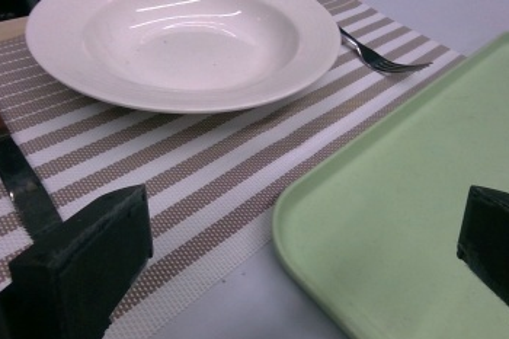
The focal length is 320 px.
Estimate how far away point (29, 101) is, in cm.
20.4
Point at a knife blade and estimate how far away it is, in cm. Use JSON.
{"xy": [39, 217], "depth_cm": 15.4}
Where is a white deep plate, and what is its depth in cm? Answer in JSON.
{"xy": [170, 56], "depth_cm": 24.1}
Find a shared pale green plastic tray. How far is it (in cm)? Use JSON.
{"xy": [487, 131], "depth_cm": 23.4}
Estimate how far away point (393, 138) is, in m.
0.217
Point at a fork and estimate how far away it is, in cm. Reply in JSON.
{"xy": [373, 60], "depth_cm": 28.3}
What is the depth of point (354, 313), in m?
0.141
